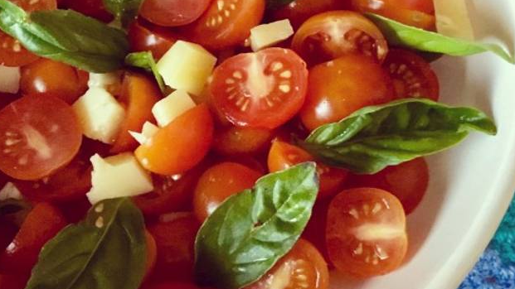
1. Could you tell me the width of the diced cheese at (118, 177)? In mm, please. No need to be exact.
About 12 millimeters.
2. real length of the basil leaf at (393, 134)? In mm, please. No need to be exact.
About 52 millimeters.
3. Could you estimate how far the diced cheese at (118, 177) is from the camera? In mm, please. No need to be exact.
About 390 millimeters.
